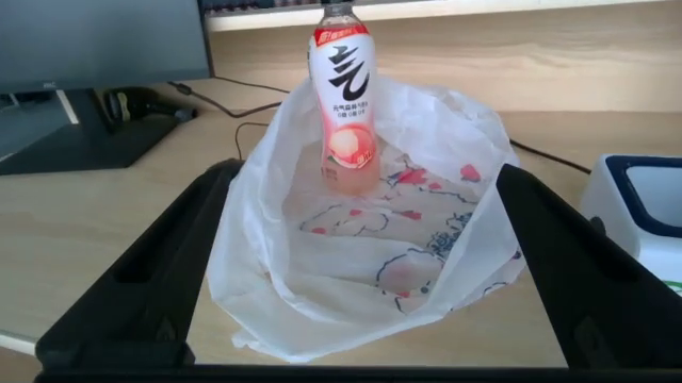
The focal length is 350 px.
### How far from the camera would you say the spot at pixel <325, 48> is?
31.4 cm

### How far does the bag at <319, 278> lie from the point of view of this shot?
27.7 cm

### Looking at this photo, what's the depth of the spot at pixel <111, 115>?
61.4 cm

### What distance is there between the bottle at <346, 96> and the bag at <319, 278>?
17.0 cm

### Estimate the distance between the camera and the bottle at <346, 96>.
33.2 cm

### What depth does the camera see the spot at pixel <211, 39> at?
61.4 cm

### How far away from the viewer does the spot at pixel <173, 261> sit?
8.0 cm

